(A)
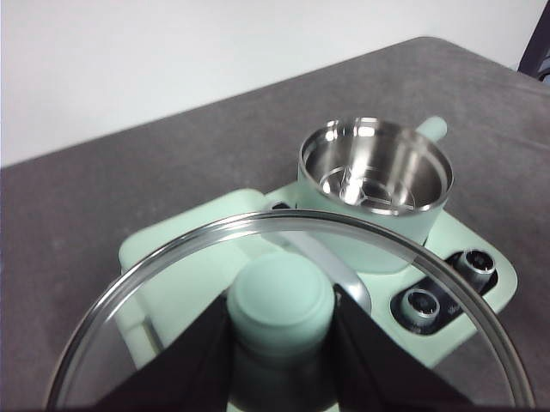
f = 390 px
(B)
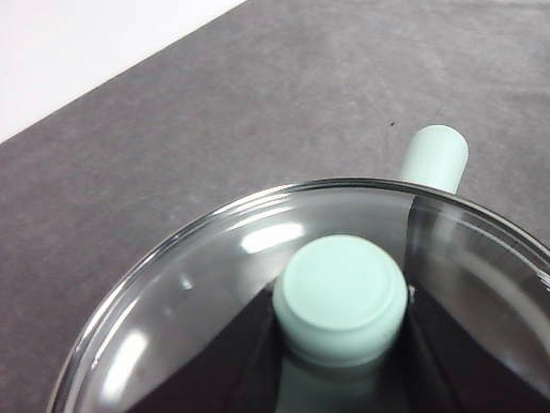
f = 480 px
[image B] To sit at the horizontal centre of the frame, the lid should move left.
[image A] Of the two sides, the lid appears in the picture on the right.
